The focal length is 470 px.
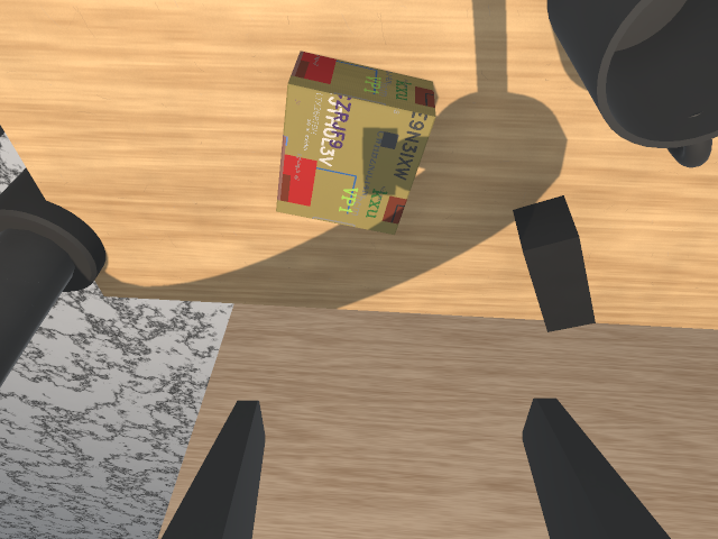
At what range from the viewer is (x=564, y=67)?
258 millimetres

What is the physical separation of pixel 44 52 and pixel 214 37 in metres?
0.103

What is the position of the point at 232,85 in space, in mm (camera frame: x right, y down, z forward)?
(-74, -108, 278)

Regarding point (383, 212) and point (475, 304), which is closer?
point (383, 212)

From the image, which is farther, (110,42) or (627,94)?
(110,42)

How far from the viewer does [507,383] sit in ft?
2.444

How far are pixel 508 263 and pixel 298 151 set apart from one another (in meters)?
0.194

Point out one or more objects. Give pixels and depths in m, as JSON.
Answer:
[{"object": "box", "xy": [351, 142], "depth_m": 0.253}, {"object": "block", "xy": [555, 263], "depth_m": 0.307}, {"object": "mug", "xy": [647, 69], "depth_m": 0.226}]

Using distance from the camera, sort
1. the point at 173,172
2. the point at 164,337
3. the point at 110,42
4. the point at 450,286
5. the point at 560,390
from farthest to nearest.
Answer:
1. the point at 164,337
2. the point at 560,390
3. the point at 450,286
4. the point at 173,172
5. the point at 110,42

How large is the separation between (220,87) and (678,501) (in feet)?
2.418

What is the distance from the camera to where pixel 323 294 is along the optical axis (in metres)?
0.410

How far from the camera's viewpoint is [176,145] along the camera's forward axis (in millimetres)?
311

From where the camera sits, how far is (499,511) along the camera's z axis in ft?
2.021

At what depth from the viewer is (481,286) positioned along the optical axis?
0.389 m

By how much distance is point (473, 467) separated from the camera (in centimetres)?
65.5

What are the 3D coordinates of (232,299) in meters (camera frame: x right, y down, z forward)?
(-0.113, 0.027, 0.424)

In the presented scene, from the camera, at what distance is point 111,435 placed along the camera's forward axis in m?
2.321

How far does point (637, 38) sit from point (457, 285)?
0.682 feet
